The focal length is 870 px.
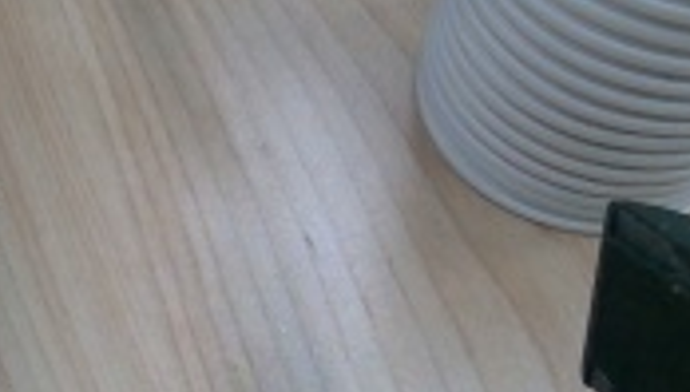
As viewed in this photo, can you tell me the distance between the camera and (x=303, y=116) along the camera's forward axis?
200 mm

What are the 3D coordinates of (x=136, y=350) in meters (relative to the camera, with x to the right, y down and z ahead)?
(-0.042, 0.031, 0.168)

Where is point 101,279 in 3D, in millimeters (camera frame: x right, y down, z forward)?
(-51, 17, 175)

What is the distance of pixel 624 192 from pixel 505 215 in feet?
0.08

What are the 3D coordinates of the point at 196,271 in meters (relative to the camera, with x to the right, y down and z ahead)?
(-0.031, 0.016, 0.178)

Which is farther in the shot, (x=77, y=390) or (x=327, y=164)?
(x=327, y=164)

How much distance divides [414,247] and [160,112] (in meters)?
0.07

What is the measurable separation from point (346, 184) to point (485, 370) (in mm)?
49

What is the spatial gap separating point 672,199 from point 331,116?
0.240 ft

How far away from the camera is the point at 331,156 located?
0.20m

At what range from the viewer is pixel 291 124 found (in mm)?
198

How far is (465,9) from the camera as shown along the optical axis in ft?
0.55

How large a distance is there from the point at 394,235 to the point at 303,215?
20mm

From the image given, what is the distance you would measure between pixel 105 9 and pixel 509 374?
128 mm

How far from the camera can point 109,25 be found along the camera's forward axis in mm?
208

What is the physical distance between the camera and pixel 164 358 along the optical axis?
0.17 m

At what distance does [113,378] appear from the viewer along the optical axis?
0.541 ft

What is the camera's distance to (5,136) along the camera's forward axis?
0.623ft

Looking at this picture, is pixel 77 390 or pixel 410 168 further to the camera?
pixel 410 168

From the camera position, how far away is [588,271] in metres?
0.19

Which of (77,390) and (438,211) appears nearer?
(77,390)
